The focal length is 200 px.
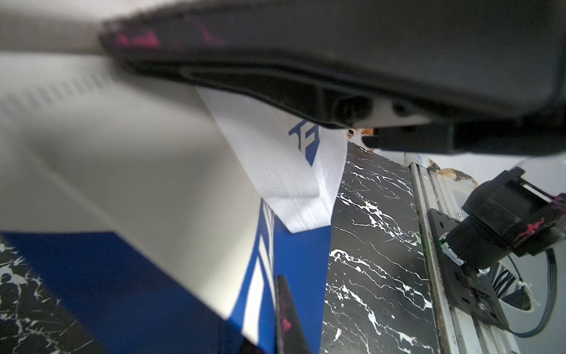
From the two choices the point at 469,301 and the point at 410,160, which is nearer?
the point at 469,301

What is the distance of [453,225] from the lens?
0.420 meters

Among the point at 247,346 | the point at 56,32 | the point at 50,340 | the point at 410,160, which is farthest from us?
the point at 410,160

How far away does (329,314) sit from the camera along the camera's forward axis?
0.239 metres

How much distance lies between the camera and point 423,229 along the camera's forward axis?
403mm

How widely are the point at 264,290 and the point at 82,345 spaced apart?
0.202 m

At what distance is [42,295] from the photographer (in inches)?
6.80

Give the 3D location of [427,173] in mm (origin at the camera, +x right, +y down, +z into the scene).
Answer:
(407, -9, 584)

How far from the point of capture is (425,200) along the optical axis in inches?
19.21

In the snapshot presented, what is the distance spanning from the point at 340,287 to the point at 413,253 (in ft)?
0.542

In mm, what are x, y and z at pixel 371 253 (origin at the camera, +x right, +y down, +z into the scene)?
(138, 112, 324)

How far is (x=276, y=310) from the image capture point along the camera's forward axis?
0.239 ft

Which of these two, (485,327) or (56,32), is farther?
(485,327)

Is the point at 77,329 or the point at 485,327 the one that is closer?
the point at 77,329

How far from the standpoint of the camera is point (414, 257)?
34.2 cm

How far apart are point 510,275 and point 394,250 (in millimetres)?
215

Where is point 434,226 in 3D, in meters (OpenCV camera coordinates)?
(0.291, 0.089, 0.402)

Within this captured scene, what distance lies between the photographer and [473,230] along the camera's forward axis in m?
0.323

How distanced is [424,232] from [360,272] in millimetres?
191

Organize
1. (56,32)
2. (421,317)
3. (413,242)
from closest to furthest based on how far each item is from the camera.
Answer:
1. (56,32)
2. (421,317)
3. (413,242)

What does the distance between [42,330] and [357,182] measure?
0.481 m

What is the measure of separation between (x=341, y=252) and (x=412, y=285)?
0.109 m

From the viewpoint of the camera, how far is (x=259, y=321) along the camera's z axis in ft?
0.214
